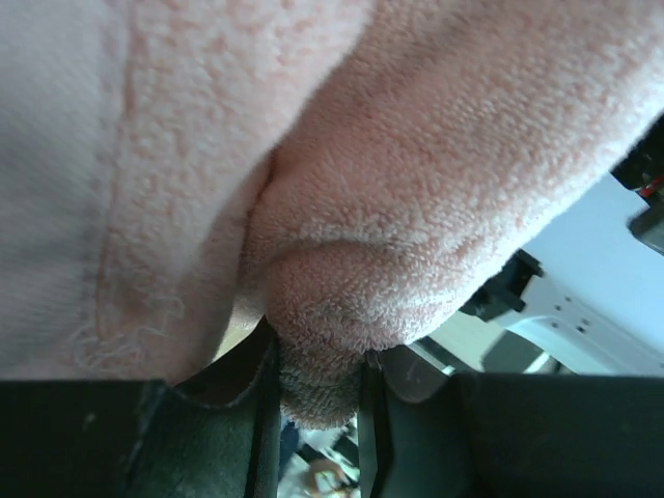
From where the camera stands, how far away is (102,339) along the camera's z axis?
0.096 metres

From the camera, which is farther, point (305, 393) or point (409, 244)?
point (305, 393)

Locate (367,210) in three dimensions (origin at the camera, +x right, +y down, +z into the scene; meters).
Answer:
(0.007, -0.009, 0.085)

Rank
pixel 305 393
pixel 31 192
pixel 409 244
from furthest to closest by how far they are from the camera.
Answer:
1. pixel 305 393
2. pixel 409 244
3. pixel 31 192

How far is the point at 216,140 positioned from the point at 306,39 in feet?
0.084

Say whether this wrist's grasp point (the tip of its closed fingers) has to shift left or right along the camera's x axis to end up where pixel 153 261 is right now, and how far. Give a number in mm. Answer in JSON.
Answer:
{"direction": "left", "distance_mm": 36}

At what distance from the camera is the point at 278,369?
0.103 meters

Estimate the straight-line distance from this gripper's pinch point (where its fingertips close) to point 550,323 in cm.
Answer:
34.4

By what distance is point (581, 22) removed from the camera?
71 mm

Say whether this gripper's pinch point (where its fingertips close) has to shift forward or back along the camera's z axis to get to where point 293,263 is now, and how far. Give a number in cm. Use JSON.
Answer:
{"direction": "back", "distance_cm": 5.2}

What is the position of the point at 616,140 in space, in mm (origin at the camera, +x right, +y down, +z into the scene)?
(56, -22, 80)

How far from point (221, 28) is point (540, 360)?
700 mm

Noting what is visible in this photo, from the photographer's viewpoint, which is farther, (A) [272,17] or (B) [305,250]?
(B) [305,250]

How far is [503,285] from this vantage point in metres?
0.409

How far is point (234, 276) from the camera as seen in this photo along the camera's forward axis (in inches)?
4.34

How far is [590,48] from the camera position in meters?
0.072

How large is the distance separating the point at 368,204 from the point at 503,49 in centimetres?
3.8

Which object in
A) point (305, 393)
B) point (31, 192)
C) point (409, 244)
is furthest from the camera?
point (305, 393)

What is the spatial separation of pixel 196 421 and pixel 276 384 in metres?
0.054

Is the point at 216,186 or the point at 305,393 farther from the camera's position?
the point at 305,393

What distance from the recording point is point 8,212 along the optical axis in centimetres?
6.7

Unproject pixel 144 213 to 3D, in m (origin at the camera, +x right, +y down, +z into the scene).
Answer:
(-0.037, -0.008, 0.080)

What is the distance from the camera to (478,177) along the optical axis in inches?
3.17

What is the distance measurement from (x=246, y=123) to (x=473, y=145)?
1.76 inches

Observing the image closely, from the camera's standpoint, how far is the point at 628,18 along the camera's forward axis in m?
0.070

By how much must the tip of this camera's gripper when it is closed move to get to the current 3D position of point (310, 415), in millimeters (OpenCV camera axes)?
(-3, 29, -33)
